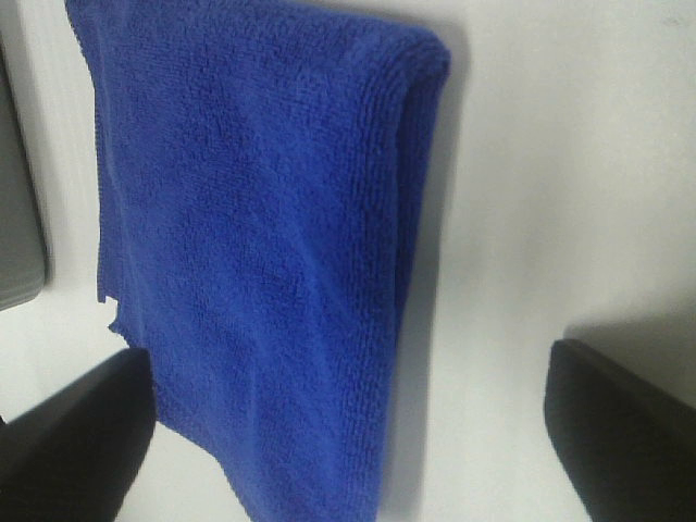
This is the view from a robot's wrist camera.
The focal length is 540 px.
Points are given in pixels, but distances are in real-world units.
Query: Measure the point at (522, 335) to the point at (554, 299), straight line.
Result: 13 mm
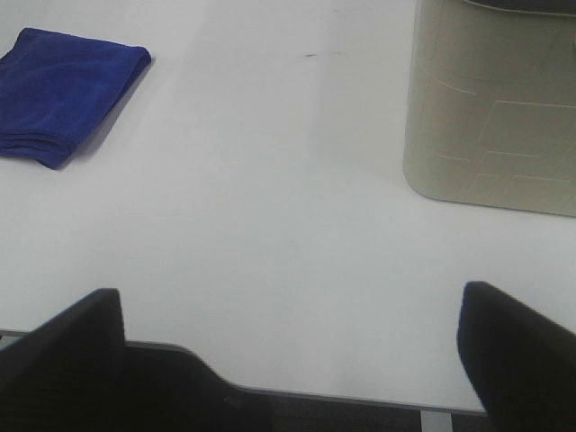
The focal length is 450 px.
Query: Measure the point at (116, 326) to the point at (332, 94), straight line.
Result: 389 mm
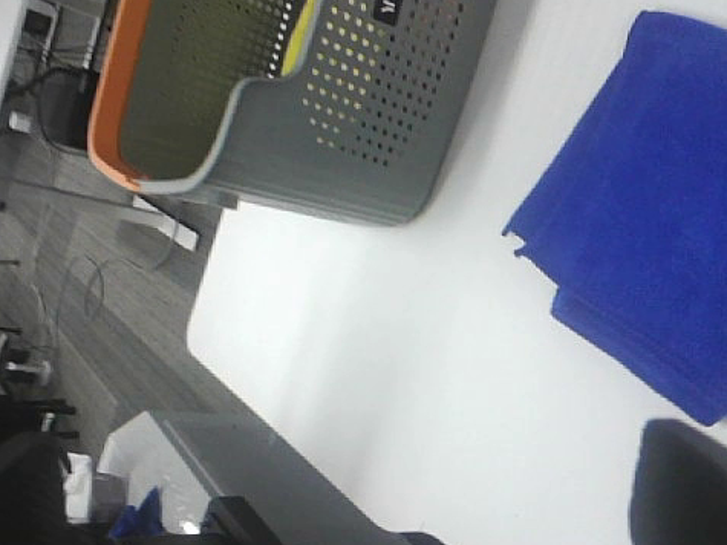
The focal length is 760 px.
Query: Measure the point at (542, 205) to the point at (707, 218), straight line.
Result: 107 mm
